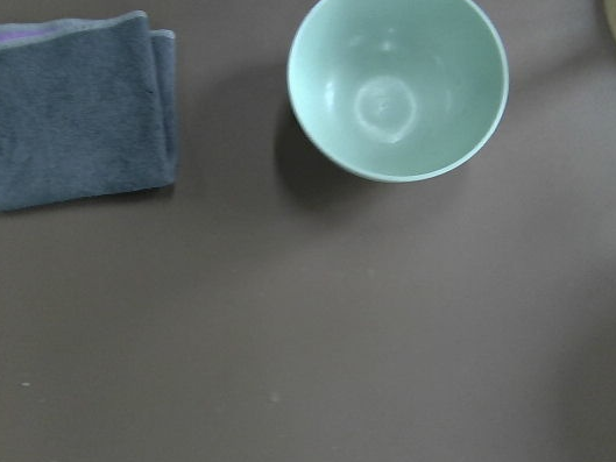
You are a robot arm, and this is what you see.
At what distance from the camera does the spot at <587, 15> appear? That's 38.9 centimetres.
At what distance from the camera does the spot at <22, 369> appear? That's 35.2 centimetres.
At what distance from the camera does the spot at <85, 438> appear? That's 34.6 centimetres.
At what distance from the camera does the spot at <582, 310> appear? That's 36.1 centimetres.
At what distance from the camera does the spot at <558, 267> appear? That's 36.4 centimetres.
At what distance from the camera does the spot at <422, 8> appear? That's 34.5 centimetres.
